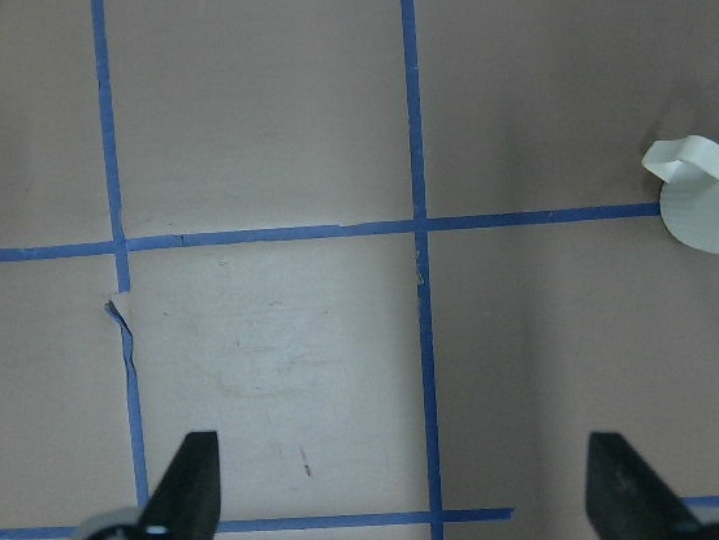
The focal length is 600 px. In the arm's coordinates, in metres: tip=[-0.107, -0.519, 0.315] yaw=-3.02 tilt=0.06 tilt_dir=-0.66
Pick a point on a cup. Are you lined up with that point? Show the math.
Cup: at (714, 182)
Spot straight below the gripper: (383, 275)
Error right in the picture: about 0.212 m
Error up in the picture: about 0.069 m
Picture right, in the arm's axes = (cos(yaw), sin(yaw)) = (cos(-3.02), sin(-3.02)) = (-0.993, -0.121)
Picture up, in the arm's axes = (-sin(yaw), cos(yaw)) = (0.121, -0.993)
Move = error right * picture right + error up * picture up = 0.212 * (-0.993, -0.121) + 0.069 * (0.121, -0.993) = (-0.202, -0.094) m
New position = tip + move = (-0.107, -0.519) + (-0.202, -0.094) = (-0.309, -0.613) m
Distance to move = sqrt((-0.202)^2 + (-0.094)^2) = 0.223 m
Lined up (within 0.02 m)? 0.223 >= 0.02, so no
